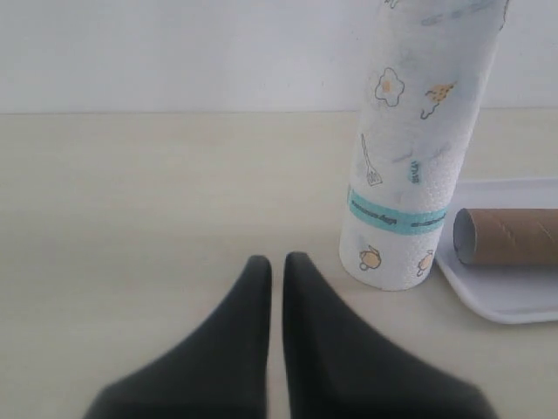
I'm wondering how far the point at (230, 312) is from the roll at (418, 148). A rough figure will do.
24 centimetres
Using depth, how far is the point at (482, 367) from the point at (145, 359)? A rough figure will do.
24 centimetres
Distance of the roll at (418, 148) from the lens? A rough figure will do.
30 centimetres
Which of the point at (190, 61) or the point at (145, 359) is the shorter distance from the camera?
The point at (145, 359)
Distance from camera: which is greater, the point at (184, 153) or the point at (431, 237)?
The point at (184, 153)
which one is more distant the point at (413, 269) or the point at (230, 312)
The point at (413, 269)
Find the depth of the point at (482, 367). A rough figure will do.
30 centimetres
